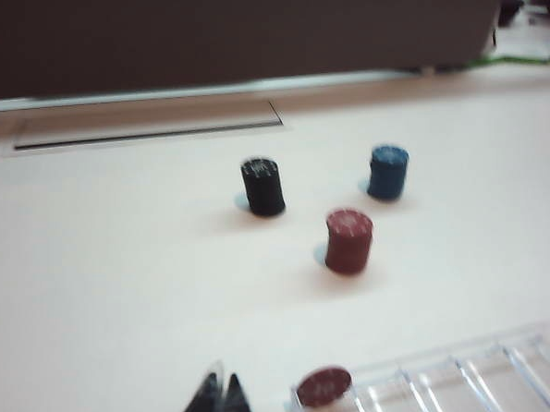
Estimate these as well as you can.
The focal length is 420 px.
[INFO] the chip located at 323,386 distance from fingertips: 20 centimetres
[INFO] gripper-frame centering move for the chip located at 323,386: Right 5 centimetres / down 15 centimetres
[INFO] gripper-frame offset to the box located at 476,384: Right 16 centimetres / down 17 centimetres / forward 15 centimetres
